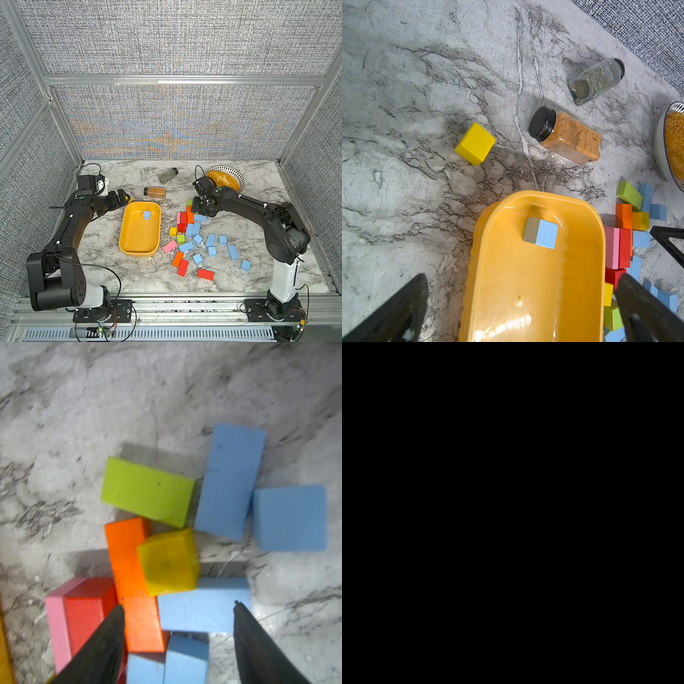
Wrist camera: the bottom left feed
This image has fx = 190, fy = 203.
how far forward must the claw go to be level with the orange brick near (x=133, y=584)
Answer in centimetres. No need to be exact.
Close to 3 cm.

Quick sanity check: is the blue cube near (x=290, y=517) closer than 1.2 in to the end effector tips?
No

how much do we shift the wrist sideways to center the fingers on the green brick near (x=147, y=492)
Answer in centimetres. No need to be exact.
Approximately 2 cm to the left.

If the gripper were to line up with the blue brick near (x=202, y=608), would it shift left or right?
The answer is right.

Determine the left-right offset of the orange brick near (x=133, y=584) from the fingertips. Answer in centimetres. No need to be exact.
3 cm to the left.

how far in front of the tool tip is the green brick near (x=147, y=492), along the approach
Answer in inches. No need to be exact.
Roughly 2 in.

